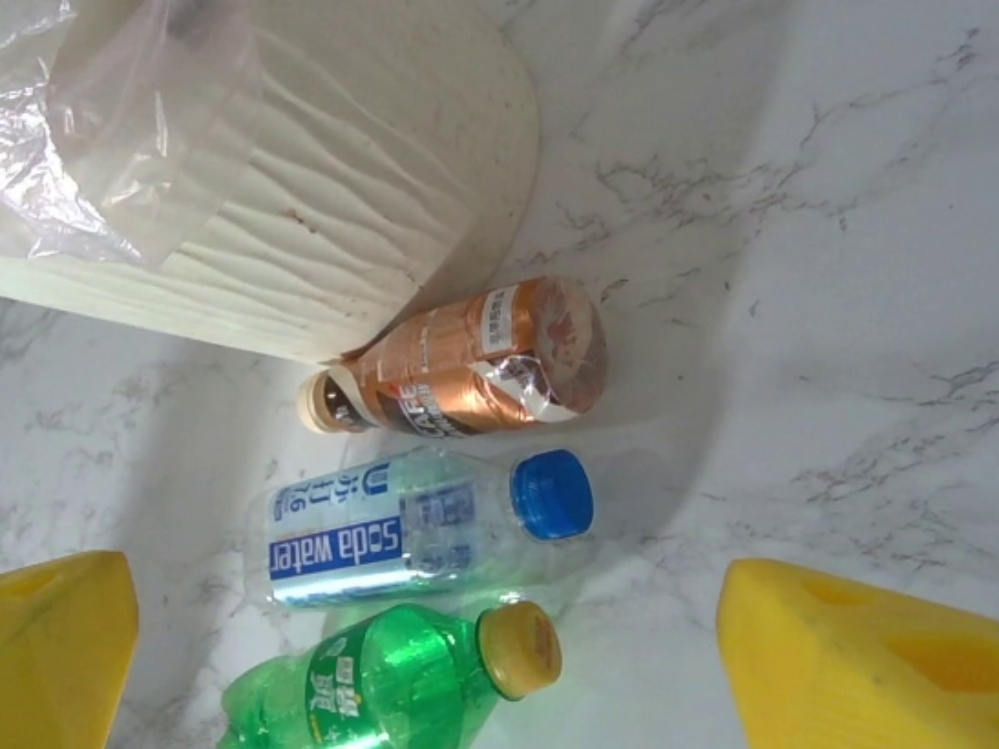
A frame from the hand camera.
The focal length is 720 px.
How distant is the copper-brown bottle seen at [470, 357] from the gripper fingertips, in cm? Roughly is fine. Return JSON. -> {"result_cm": 19}
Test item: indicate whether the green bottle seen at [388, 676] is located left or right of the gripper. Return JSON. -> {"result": "left"}
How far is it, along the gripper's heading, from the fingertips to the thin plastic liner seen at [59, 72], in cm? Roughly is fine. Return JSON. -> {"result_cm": 10}
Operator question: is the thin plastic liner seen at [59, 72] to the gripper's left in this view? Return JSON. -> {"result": true}
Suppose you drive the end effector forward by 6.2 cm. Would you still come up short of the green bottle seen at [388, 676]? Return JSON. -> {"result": true}
